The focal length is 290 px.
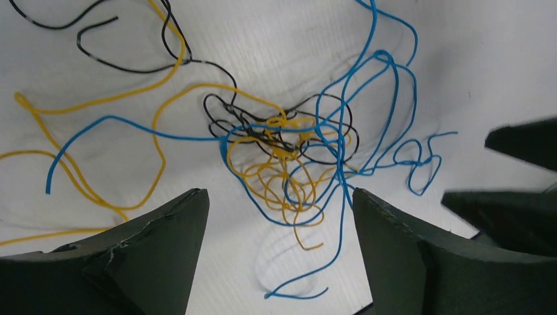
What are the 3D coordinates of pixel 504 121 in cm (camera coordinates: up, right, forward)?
(3.7, 22.3, 28.0)

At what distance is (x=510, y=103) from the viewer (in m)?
0.275

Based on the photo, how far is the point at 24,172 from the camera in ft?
0.522

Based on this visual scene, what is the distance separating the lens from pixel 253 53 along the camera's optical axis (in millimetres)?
181

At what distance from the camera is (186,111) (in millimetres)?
178

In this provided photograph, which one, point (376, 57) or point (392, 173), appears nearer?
point (376, 57)

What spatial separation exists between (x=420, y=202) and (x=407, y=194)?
2.0cm

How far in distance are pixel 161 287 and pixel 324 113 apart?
0.156 m

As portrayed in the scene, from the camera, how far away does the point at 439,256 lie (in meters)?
0.067

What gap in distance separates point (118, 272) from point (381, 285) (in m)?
0.089

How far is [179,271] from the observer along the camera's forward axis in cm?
11.1

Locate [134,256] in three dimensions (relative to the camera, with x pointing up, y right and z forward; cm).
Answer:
(-2.7, -4.0, 7.8)

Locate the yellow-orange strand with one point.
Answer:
(98, 102)

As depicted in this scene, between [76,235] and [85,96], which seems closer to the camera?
[85,96]

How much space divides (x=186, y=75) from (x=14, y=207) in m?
0.124

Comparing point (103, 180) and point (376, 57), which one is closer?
point (103, 180)

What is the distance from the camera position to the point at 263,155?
0.204 metres

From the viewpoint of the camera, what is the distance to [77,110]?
0.520 ft
